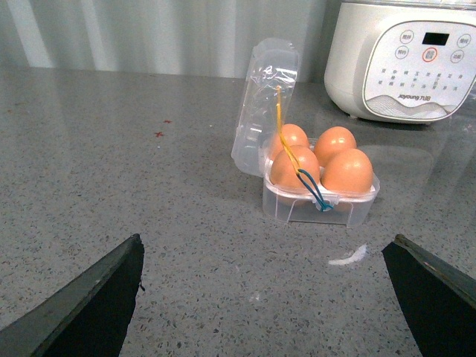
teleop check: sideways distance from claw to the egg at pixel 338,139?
right 8.8 cm
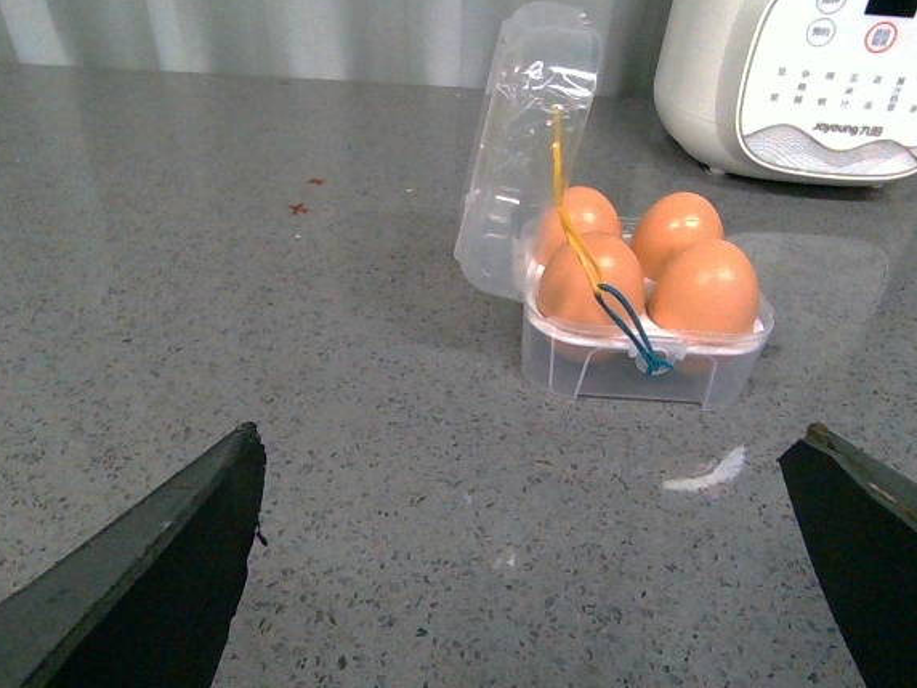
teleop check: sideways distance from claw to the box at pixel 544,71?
right 1.5 cm
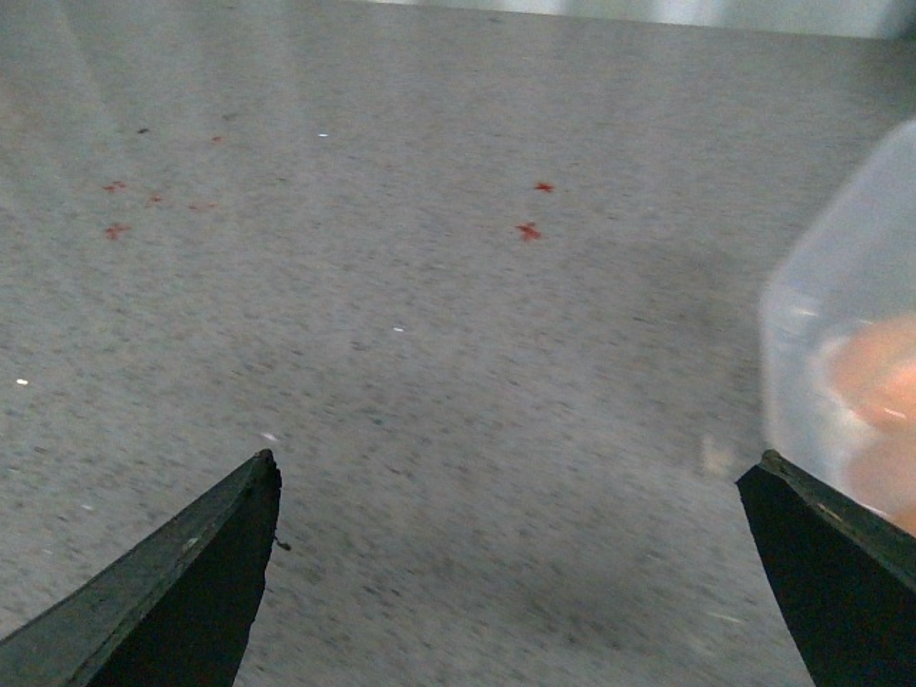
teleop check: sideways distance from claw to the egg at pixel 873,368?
right 13.9 cm
